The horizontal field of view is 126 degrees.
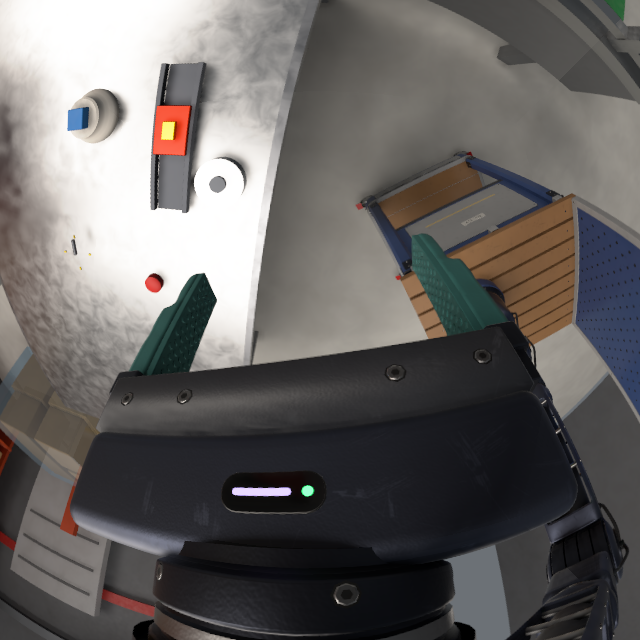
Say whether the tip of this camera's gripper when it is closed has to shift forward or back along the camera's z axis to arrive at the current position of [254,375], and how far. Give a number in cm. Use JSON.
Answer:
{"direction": "back", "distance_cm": 8.3}

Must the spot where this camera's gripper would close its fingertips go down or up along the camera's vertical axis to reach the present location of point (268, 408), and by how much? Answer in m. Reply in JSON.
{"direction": "down", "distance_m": 0.046}

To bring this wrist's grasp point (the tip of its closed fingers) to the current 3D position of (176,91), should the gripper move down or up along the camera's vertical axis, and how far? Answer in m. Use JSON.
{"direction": "up", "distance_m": 0.441}

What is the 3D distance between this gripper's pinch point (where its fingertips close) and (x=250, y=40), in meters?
0.58

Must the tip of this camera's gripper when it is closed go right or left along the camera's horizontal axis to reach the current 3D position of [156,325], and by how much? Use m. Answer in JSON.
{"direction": "left", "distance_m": 0.067}

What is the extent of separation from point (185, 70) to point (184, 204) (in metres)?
0.30

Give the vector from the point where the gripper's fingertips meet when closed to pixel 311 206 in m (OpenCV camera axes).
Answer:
(-0.038, -0.562, 1.285)

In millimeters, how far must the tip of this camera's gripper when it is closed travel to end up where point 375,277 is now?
1619

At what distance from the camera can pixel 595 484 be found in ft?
7.61

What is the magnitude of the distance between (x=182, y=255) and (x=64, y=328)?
2.239ft

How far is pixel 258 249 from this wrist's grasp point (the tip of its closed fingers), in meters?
0.56

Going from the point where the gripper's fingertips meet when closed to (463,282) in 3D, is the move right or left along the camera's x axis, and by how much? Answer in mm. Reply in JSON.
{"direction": "right", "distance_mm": 61}

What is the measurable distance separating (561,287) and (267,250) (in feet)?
4.69

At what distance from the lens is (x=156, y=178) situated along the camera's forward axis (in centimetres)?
52.8

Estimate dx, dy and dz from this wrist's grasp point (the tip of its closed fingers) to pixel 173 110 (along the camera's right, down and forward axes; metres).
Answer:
(-0.286, -0.391, 0.274)

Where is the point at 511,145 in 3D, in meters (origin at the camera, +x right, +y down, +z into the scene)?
(1.056, -0.963, 1.158)

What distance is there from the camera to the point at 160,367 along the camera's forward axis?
0.10 metres

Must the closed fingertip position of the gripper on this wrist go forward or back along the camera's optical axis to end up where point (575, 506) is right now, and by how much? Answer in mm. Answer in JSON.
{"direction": "forward", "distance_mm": 103}

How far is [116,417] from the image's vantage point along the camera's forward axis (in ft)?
0.20

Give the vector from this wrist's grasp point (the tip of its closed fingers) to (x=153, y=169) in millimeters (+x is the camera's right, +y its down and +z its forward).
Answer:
(-358, -302, 356)
